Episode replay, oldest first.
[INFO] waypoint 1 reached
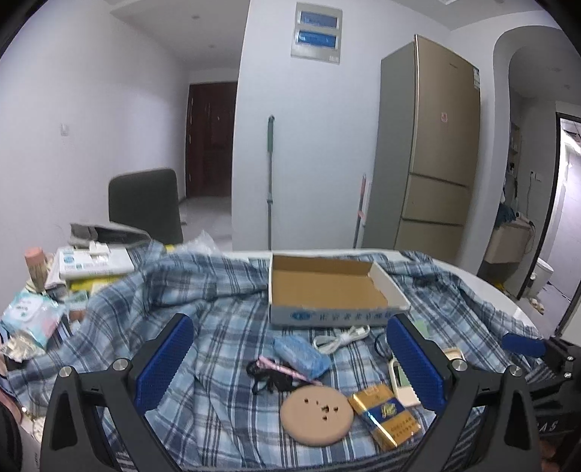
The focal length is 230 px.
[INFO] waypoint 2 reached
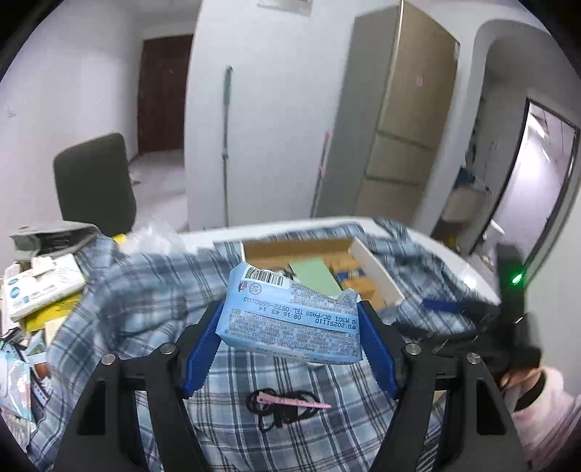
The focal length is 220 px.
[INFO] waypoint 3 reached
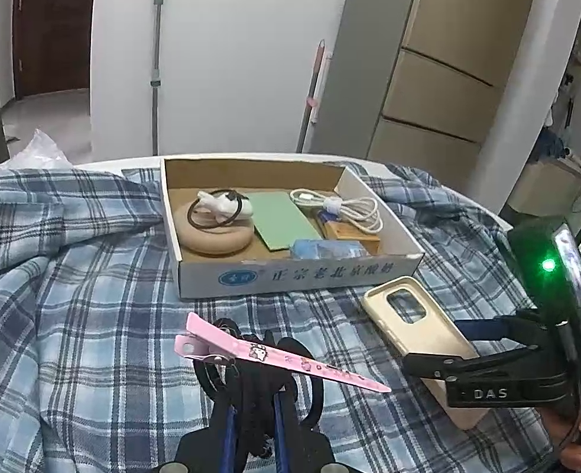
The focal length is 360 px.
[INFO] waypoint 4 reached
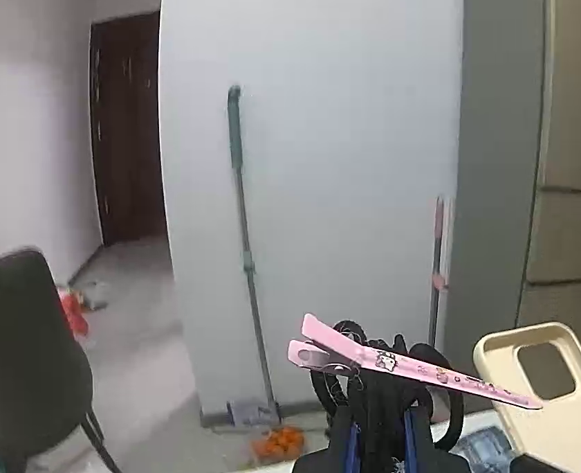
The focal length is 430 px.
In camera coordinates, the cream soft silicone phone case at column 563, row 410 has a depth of 17.6 cm.
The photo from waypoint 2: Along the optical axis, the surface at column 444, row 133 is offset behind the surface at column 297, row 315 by 107.5 cm.
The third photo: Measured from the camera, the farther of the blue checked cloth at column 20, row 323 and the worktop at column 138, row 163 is the worktop.
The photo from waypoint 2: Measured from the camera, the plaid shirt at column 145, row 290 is 24.1 cm away.
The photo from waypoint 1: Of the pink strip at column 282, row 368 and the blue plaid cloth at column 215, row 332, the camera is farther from the blue plaid cloth.
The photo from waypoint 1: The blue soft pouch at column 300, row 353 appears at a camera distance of 26.2 cm.
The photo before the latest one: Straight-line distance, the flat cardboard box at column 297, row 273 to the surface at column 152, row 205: 17.8 cm.
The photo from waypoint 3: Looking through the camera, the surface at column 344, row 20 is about 128.8 cm away.
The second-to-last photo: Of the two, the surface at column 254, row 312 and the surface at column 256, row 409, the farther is the surface at column 254, row 312.
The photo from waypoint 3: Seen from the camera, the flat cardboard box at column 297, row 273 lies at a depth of 29.9 cm.
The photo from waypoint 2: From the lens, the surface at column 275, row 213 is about 161.8 cm away.
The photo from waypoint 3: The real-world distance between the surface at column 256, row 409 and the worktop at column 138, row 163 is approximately 43.6 cm.
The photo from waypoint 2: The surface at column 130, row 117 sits 239.1 cm from the camera.
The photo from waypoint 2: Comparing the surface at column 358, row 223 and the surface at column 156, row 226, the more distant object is the surface at column 358, row 223.
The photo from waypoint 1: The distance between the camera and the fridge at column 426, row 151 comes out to 99.3 cm.
